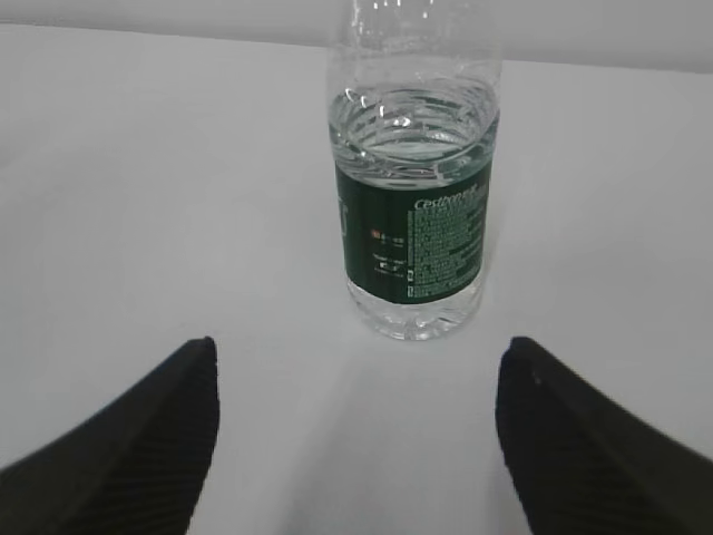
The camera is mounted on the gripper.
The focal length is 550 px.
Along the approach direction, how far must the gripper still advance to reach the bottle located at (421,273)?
about 88 millimeters
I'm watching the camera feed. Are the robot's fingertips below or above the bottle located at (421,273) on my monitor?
below
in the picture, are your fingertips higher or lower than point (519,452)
higher
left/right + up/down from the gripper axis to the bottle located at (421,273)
right 28 millimeters, down 23 millimeters
